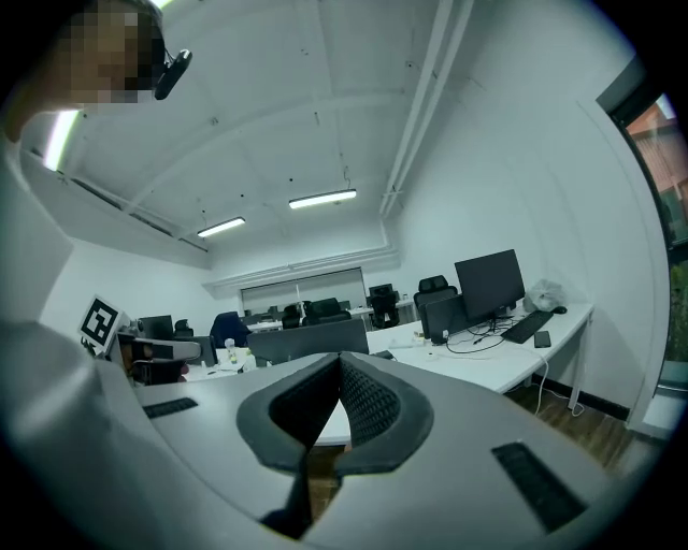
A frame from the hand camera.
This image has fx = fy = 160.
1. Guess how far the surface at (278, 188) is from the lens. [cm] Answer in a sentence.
From the lens, the surface at (278, 188) is about 287.5 cm away.
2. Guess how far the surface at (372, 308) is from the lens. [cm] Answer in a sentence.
From the lens, the surface at (372, 308) is about 344.7 cm away.
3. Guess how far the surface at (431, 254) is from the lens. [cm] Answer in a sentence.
From the lens, the surface at (431, 254) is about 251.7 cm away.
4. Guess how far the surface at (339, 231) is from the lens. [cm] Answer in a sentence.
From the lens, the surface at (339, 231) is about 405.1 cm away.
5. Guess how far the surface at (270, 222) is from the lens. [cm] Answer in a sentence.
From the lens, the surface at (270, 222) is about 390.7 cm away.
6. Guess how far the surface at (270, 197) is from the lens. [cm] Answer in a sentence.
From the lens, the surface at (270, 197) is about 303.9 cm away.
